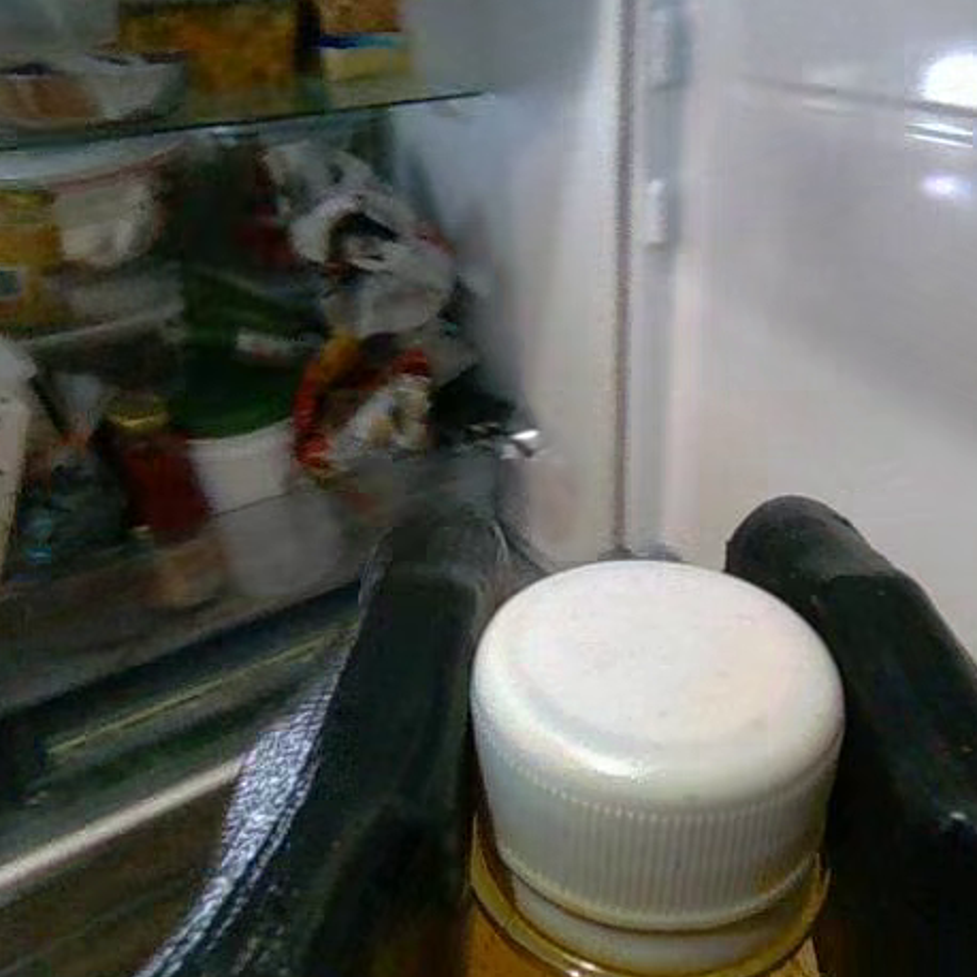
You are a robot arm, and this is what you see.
Question: is the white cap @ 660,705 thinner than 4cm across
Answer: yes

Question: Next: overall length of the bottle @ 152,455. I need it in cm.
Answer: approximately 15.7cm

Question: how far is the white cap @ 660,705 from the bottle @ 152,455 in real life
I need it in cm.
Answer: approximately 57.7cm

Question: Could you estimate how far the bottle @ 152,455 is from the camera, in cm?
Answer: approximately 56.8cm

Question: Tell me how far into the scene the white cap @ 660,705 sits, measured from the camera. I need it in cm.
Answer: approximately 6.3cm

